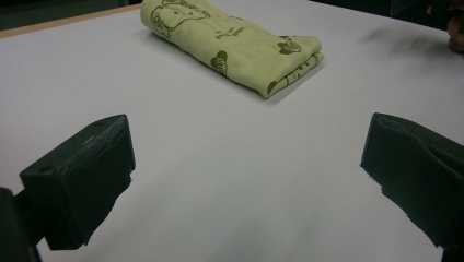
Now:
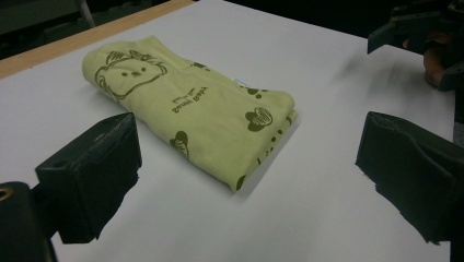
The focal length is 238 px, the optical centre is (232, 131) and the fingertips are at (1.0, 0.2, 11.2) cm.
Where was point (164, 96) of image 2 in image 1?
[208, 28]
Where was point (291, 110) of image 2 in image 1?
[318, 51]
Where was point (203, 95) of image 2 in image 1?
[240, 32]
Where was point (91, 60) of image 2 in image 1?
[149, 2]
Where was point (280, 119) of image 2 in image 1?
[308, 52]
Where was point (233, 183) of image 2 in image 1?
[264, 88]
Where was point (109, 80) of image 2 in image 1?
[163, 15]
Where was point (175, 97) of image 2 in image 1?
[217, 30]
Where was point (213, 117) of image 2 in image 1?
[250, 44]
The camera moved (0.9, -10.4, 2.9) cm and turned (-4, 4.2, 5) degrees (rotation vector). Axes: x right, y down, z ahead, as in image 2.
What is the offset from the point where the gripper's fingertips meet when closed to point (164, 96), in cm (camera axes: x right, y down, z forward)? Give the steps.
In image 1: (208, 28)
Lens distortion: small
With the camera's turn undone = (208, 28) rotated by (4, -4.2, -5) degrees = (179, 10)
Parallax in y = 10 - 96 = -86 px
Pixels from centre = 10 - 131 = -121 px
Depth = (focal length × move down - pixels from centre × move ahead) / parallax = (238 × (-10.4) - (-121) × 2.9) / (-86) = (-2475.2 - (-350.9)) / (-86) = -2124.3 / (-86) = 24.7 cm
Right of the camera = (x - centre x) × depth / focal length = (164 - 232) × 24.7 / 238 = -7.1 cm
Down from the camera = (y - centre y) × depth / focal length = (96 - 131) × 24.7 / 238 = -3.6 cm
Offset = (right, down, depth) - fingertips = (-7.1, -3.6, 24.7) - (1.0, 0.2, 11.2) = (-8.1, -3.8, 13.5) cm
Between the fingers? no
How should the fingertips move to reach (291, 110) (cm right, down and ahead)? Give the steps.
In image 1: (318, 51)
Lens distortion: small
With the camera's turn undone = (318, 51) rotated by (4, -4.2, -5) degrees = (293, 28)
Parallax in y = 28 - 110 = -82 px
Pixels from centre = 28 - 131 = -103 px
Depth = (focal length × move down - pixels from centre × move ahead) / parallax = (238 × (-10.4) - (-103) × 2.9) / (-82) = (-2475.2 - (-298.7)) / (-82) = -2176.5 / (-82) = 26.5 cm
Right of the camera = (x - centre x) × depth / focal length = (291 - 232) × 26.5 / 238 = 6.6 cm
Down from the camera = (y - centre y) × depth / focal length = (110 - 131) × 26.5 / 238 = -2.3 cm
Offset = (right, down, depth) - fingertips = (6.6, -2.3, 26.5) - (1.0, 0.2, 11.2) = (5.6, -2.5, 15.3) cm
Between the fingers? no
